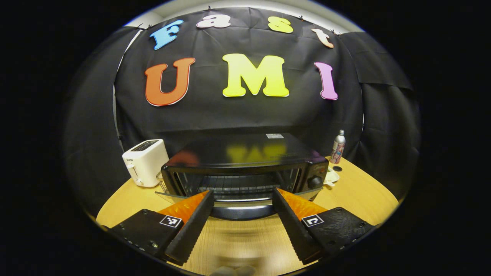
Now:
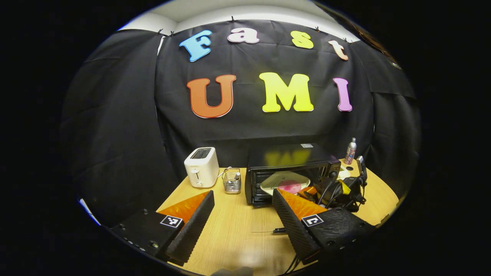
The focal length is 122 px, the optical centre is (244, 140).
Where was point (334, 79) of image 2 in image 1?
[316, 64]
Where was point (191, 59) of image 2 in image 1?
[156, 47]
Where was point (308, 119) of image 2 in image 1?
[282, 106]
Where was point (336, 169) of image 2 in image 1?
[320, 172]
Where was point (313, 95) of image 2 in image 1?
[288, 79]
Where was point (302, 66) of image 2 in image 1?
[277, 49]
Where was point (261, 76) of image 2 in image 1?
[224, 57]
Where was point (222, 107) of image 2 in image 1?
[176, 93]
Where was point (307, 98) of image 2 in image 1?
[281, 82]
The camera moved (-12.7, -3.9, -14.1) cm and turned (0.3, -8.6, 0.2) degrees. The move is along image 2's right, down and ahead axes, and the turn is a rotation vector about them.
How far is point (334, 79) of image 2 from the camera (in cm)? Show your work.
In image 1: (316, 64)
Lens distortion: too large to triangulate
Depth by eye: about 58.2 cm
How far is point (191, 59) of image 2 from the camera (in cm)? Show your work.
In image 1: (156, 47)
Lens distortion: too large to triangulate
Depth by eye: about 58.2 cm
